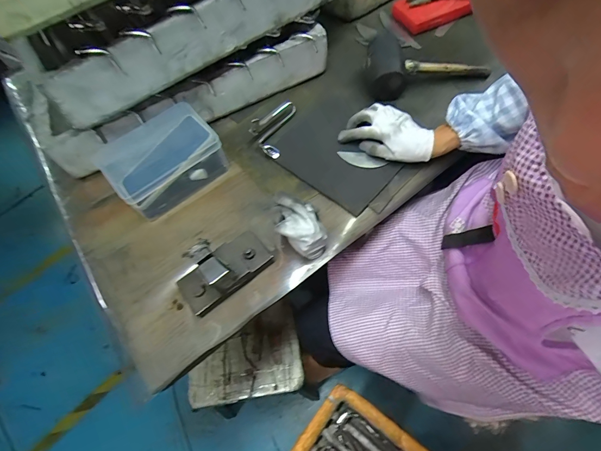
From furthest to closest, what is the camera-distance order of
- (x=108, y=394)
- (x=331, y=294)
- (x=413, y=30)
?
(x=108, y=394) → (x=413, y=30) → (x=331, y=294)

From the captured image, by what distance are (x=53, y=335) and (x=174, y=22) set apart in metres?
1.389

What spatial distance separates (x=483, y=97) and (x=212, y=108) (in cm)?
46.5

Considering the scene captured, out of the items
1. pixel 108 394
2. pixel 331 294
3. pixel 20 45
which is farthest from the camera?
pixel 108 394

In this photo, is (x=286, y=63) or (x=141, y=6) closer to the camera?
(x=141, y=6)

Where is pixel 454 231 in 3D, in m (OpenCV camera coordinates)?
(0.224, 0.008, 0.470)

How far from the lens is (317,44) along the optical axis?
61.7 centimetres

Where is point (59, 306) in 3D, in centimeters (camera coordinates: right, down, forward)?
(-100.4, 33.8, 134.3)

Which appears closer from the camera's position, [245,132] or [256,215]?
[256,215]

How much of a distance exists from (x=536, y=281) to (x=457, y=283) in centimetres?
19.6

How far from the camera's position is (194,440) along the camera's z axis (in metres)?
1.094

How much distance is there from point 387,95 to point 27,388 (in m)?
1.570

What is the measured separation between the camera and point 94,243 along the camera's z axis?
0.528m

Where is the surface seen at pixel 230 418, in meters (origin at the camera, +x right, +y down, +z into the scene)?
(-0.239, 0.656, 1.094)

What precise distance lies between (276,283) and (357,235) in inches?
5.88

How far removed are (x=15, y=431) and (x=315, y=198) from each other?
141.5 cm

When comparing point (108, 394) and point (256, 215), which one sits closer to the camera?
point (256, 215)

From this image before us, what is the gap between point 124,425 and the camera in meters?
1.140

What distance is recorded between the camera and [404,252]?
0.570 meters

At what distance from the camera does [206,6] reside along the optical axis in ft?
1.519

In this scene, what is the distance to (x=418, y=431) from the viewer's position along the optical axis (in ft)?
3.409

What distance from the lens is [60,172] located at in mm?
606

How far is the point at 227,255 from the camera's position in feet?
1.509
